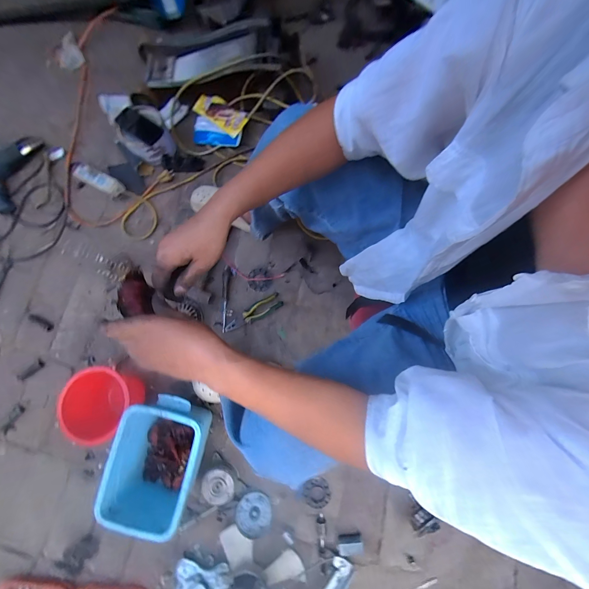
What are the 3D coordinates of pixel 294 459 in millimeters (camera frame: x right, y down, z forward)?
(0, 194, 305)

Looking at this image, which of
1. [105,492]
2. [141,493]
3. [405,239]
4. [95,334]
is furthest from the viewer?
[95,334]

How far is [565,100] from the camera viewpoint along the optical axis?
0.469ft

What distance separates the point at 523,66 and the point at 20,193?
1.312 m

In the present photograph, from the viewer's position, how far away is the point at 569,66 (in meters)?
0.163

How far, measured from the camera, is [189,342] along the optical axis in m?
0.284

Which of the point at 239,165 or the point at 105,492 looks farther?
the point at 239,165

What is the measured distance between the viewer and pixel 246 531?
690 mm

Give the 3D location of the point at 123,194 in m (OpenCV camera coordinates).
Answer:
(-0.580, -0.338, 0.882)

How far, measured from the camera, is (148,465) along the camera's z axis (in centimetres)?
73.0

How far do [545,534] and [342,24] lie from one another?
1452 mm

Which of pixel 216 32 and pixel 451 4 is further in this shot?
pixel 216 32

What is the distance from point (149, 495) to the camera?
666 millimetres

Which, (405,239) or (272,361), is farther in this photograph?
(272,361)

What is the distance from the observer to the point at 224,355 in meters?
0.288

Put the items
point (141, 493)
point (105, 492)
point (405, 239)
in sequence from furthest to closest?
point (141, 493) > point (105, 492) > point (405, 239)

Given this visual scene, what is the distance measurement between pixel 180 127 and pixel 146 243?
478mm

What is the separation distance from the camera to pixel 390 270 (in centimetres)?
49.2

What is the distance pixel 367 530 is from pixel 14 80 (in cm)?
196.8

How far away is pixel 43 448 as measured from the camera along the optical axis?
734 mm

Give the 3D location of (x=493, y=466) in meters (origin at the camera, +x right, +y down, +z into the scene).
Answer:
(0.140, 0.121, 0.184)

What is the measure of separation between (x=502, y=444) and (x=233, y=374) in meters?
0.234

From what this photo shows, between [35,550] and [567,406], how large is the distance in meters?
1.174
